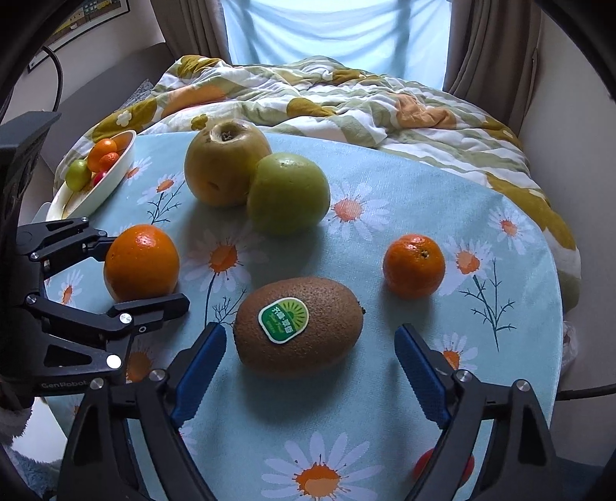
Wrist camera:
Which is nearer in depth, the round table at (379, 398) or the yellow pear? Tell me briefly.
Should be the round table.
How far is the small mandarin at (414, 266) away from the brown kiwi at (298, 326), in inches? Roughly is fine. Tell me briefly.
approx 3 inches
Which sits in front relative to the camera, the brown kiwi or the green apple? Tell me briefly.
The nearer one is the brown kiwi.
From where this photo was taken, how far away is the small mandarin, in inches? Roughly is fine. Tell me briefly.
The camera is 5 inches from the small mandarin.
